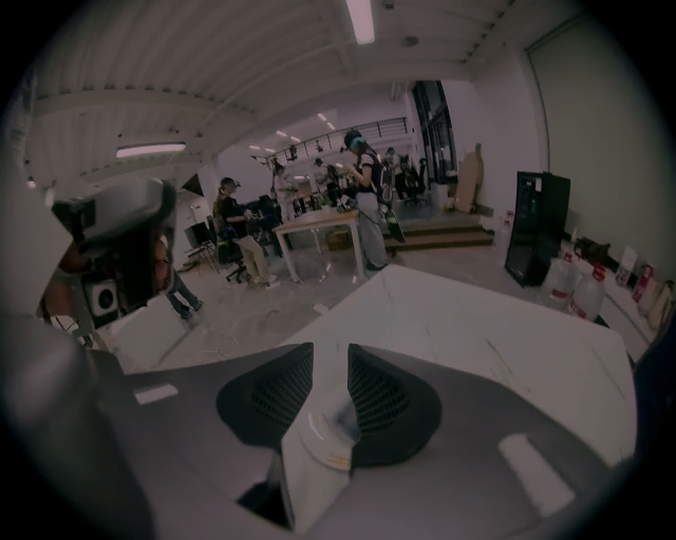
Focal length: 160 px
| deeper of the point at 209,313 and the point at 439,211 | the point at 439,211 |
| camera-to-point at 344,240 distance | 3.0 metres |
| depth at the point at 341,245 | 3.1 metres |
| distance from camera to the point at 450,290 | 0.4 metres |
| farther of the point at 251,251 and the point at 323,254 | the point at 323,254 |
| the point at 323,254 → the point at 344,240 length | 0.5 metres |
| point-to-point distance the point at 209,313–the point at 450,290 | 2.8 metres |
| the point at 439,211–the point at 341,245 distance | 2.4 metres |
